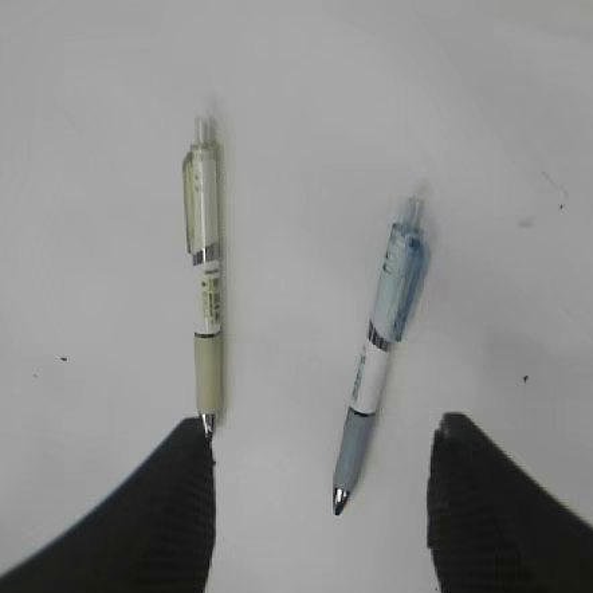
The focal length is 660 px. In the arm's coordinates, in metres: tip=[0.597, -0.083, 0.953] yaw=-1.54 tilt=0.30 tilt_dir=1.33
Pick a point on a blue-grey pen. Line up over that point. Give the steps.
Blue-grey pen: at (404, 264)
Where the gripper would land: (422, 228)
Error right in the picture ≈ -0.006 m
Error up in the picture ≈ -0.015 m
Picture right, in the arm's axes = (cos(yaw), sin(yaw)) = (cos(-1.54), sin(-1.54)) = (0.031, -1.000)
Picture up, in the arm's axes = (-sin(yaw), cos(yaw)) = (1.000, 0.031)
Move = error right × picture right + error up × picture up = -0.006 × (0.031, -1.000) + (-0.015) × (1.000, 0.031) = (-0.015, 0.006) m
Goal = tip + move = (0.597, -0.083) + (-0.015, 0.006) = (0.582, -0.077) m
Length of the move = √((-0.015)² + 0.006²) = 0.016 m
Already lined up (within 0.02 m)? 0.016 < 0.02, so yes
